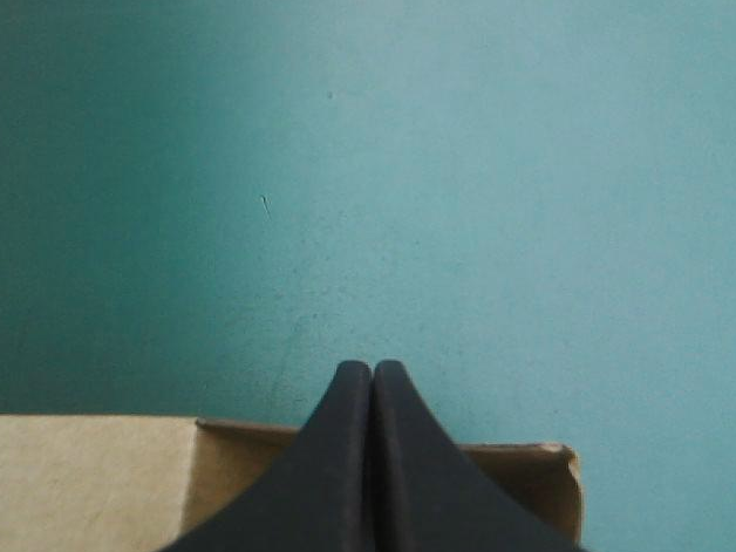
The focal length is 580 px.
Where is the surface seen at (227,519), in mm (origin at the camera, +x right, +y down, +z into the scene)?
(-16, 28, 68)

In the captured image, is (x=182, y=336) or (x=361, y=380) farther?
(x=182, y=336)

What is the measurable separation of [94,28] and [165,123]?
10.2cm

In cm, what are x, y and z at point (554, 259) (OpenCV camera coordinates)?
(11.4, -1.0, 35.4)

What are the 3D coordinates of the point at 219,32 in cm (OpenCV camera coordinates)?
(-10.8, -17.8, 41.7)

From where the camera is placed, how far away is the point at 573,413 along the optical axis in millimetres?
329

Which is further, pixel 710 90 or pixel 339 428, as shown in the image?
pixel 710 90

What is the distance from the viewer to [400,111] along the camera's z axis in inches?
15.29

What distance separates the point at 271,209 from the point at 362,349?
111mm

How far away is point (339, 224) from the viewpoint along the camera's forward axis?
37.2 cm

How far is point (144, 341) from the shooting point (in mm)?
363

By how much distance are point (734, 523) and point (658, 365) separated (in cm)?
8.6

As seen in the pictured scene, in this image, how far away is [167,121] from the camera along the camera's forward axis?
1.323 feet

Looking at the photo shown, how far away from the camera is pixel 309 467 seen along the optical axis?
80 millimetres

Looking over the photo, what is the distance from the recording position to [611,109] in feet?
1.231

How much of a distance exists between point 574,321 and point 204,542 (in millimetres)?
312

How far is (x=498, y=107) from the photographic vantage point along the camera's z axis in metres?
0.383

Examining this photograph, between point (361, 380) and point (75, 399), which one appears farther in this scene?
point (75, 399)

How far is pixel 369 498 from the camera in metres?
0.109

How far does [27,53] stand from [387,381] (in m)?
0.448

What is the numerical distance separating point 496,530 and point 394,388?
4.1cm
